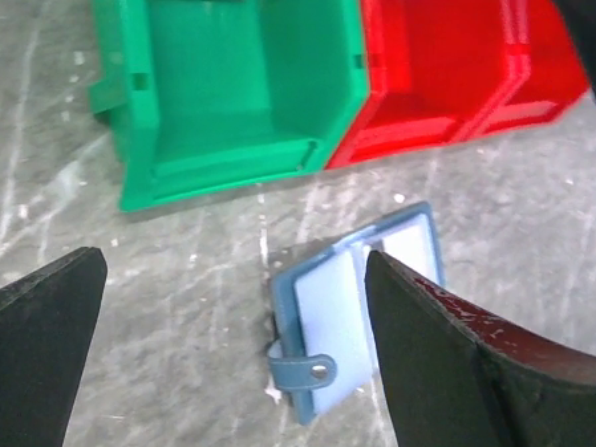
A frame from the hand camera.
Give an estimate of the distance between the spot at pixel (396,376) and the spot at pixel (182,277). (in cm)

19.1cm

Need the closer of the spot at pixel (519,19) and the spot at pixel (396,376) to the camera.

the spot at pixel (396,376)

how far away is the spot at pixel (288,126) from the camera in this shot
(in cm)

30.8cm

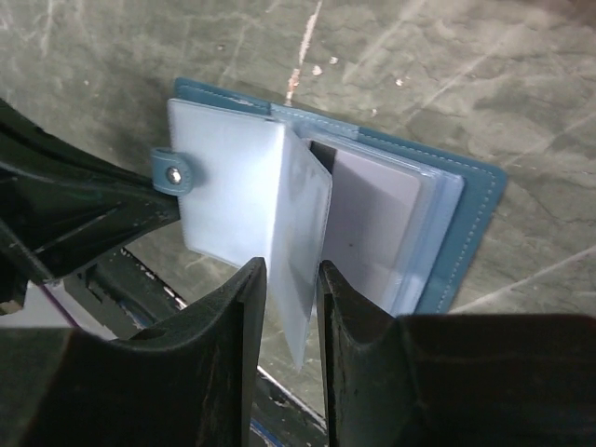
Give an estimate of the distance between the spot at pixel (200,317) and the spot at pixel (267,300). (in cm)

14.3cm

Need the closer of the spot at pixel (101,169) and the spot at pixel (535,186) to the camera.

the spot at pixel (535,186)

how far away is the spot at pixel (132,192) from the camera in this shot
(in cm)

19.3cm

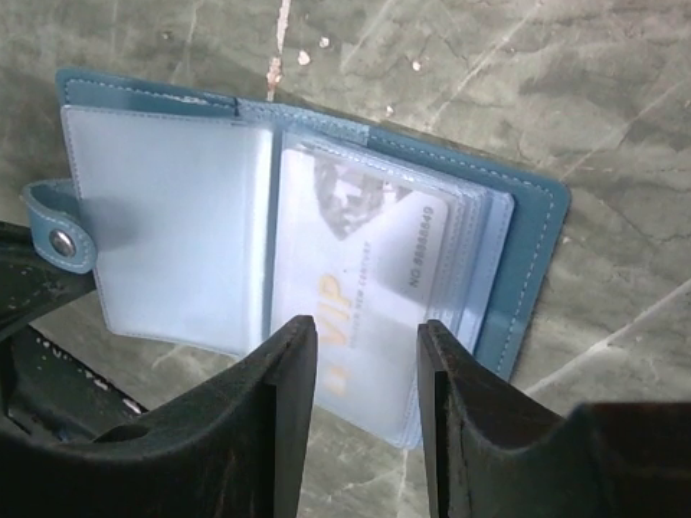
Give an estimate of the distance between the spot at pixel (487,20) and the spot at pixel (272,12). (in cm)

6.4cm

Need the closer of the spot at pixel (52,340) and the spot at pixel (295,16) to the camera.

the spot at pixel (295,16)

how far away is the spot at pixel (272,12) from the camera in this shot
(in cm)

16.6cm

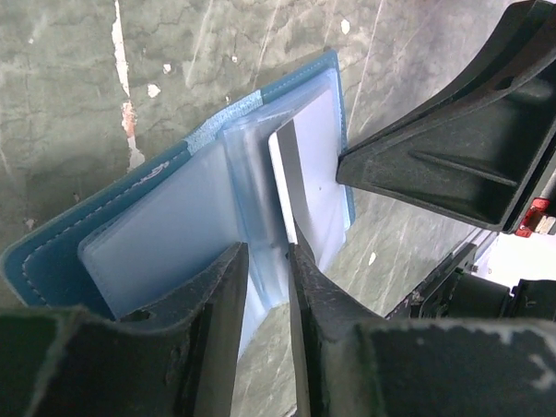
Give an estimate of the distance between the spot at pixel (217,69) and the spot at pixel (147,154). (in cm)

4.0cm

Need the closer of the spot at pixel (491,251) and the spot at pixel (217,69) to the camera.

the spot at pixel (217,69)

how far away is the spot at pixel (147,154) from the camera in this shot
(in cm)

11.8cm

